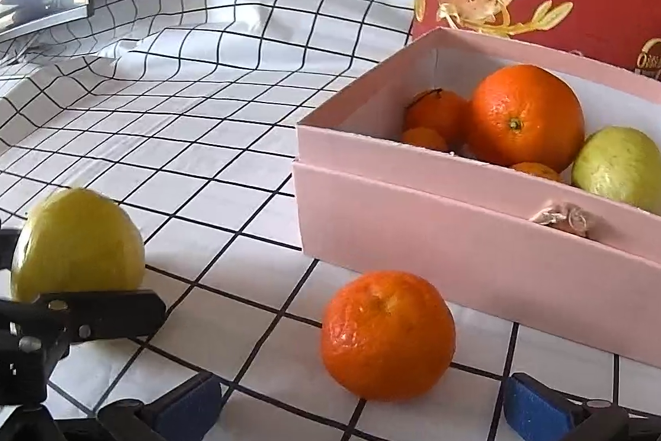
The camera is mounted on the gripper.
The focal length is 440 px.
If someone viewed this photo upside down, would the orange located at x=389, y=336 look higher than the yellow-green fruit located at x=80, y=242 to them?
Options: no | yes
yes
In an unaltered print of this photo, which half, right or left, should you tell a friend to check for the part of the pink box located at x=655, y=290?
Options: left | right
right
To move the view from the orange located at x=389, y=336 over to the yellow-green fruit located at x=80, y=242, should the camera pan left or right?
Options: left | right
left
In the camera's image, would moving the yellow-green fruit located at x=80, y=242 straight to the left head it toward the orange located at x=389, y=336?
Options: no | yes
no
